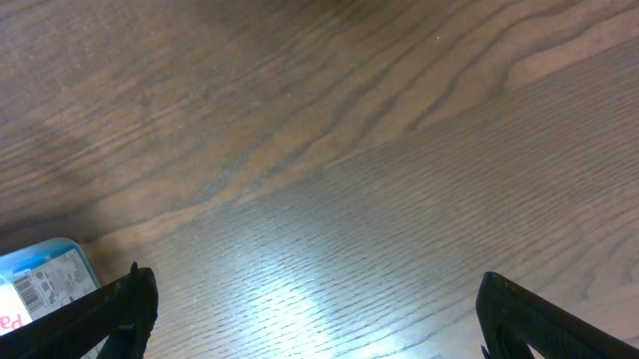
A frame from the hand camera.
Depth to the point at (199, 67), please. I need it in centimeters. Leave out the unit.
24.1
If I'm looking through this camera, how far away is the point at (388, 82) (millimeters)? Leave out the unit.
239
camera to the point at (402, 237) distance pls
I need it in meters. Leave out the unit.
0.254
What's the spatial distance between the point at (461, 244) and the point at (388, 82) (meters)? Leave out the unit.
0.139
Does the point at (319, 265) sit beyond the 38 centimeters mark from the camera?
no
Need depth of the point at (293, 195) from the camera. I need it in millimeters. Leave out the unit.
252
